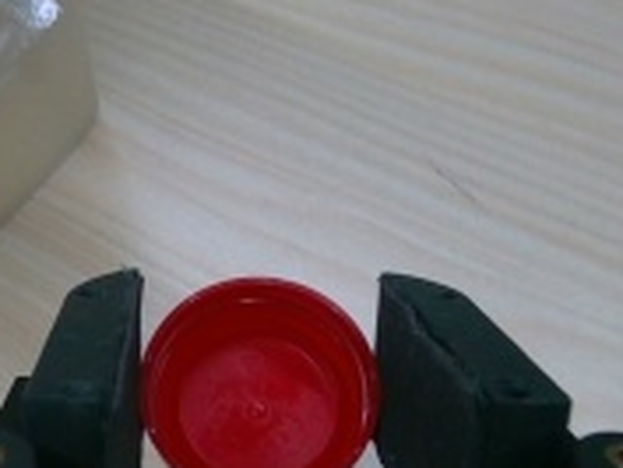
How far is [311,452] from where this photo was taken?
92 mm

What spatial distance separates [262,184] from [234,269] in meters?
0.031

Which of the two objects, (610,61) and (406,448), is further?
(610,61)

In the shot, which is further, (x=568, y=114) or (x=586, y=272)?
(x=568, y=114)

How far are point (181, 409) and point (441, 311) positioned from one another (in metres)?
0.034

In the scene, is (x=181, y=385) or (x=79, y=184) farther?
(x=79, y=184)

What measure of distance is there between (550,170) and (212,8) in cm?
12.9

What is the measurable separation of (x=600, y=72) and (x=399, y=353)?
7.98 inches

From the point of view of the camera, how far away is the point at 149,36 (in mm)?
271

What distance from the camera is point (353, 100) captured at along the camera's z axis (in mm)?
256

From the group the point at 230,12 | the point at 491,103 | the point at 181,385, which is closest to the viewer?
the point at 181,385

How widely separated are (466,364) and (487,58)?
0.678ft

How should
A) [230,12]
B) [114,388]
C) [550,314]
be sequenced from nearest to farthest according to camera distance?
[114,388] → [550,314] → [230,12]

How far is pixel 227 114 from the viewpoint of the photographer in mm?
250

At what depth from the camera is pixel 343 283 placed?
0.215 m

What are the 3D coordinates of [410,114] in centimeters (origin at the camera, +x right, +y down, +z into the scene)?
(3.0, -3.8, 25.3)

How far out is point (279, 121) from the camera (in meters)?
0.249

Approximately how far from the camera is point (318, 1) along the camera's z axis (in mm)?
285

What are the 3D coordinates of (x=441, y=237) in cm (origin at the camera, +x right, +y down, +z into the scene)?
(3.6, 0.1, 22.5)

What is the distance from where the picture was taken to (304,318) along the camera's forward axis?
9.7cm

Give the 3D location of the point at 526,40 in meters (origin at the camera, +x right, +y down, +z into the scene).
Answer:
(0.071, -0.065, 0.276)

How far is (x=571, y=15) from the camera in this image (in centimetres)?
28.4
